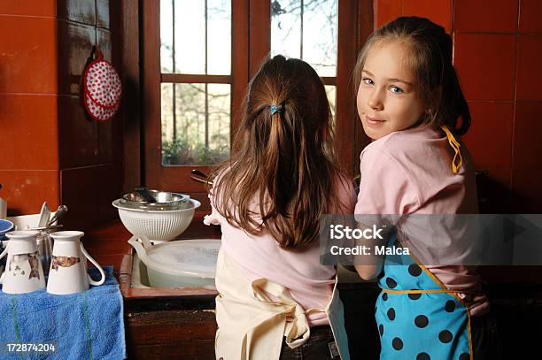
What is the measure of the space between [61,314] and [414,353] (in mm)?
666

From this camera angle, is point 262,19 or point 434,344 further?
point 262,19

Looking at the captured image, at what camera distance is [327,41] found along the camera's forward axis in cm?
208

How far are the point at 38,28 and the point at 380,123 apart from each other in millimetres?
1039

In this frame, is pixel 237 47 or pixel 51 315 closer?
pixel 51 315

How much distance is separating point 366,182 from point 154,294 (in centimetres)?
52

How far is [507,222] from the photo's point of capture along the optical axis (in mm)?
1885

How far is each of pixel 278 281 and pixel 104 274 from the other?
41cm

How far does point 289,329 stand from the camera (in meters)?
1.03

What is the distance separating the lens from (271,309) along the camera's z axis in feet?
3.36

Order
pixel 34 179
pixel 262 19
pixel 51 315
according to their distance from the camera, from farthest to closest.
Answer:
pixel 262 19
pixel 34 179
pixel 51 315

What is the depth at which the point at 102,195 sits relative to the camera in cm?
189

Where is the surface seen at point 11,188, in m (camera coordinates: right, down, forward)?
(-0.71, 0.02, 1.62)

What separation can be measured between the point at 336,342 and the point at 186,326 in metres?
0.34

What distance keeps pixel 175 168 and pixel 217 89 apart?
31cm

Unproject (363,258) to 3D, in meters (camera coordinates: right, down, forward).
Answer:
(0.16, 0.13, 1.01)

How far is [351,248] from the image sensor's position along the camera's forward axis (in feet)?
3.49

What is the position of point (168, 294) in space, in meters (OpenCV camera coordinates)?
(-0.21, 0.24, 1.22)

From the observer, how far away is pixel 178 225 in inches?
61.2

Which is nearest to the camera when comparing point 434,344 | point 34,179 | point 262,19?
point 434,344

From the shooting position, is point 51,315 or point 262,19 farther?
point 262,19

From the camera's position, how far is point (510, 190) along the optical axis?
6.26 ft

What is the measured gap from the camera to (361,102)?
1009 mm
